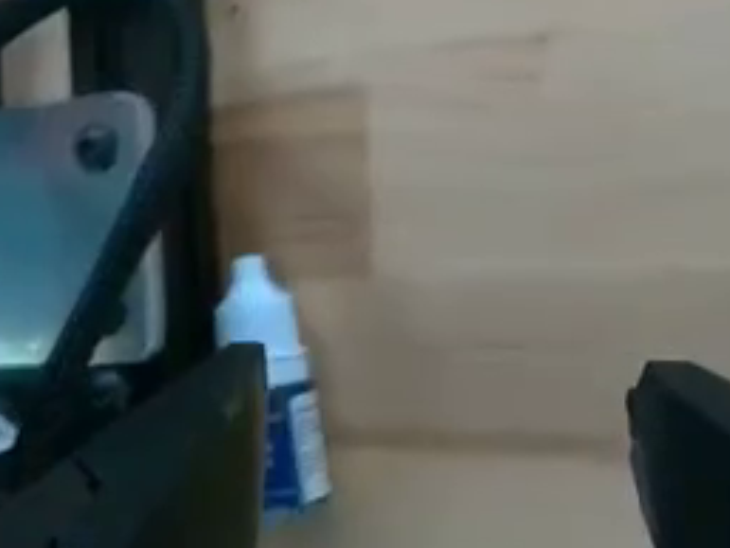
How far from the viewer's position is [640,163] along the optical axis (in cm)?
16.1

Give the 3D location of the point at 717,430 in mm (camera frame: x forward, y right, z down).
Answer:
(85, 33, 14)

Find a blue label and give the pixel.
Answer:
(282, 393)

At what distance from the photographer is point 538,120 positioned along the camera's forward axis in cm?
16.7

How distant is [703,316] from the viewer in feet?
0.52

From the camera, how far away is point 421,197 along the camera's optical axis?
176 millimetres

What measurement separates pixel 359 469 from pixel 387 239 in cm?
4.6

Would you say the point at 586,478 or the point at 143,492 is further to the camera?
the point at 586,478

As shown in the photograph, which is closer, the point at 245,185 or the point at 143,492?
the point at 143,492

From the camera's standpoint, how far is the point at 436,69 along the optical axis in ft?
0.57

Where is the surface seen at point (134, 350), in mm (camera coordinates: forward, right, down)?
(170, -42, 14)

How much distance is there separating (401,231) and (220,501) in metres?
0.10

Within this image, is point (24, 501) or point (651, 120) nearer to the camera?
point (24, 501)

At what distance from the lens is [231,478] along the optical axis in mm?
88

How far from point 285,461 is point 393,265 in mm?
42

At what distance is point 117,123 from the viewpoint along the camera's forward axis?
0.17m

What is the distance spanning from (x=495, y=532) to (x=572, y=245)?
56 mm

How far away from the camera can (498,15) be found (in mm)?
168
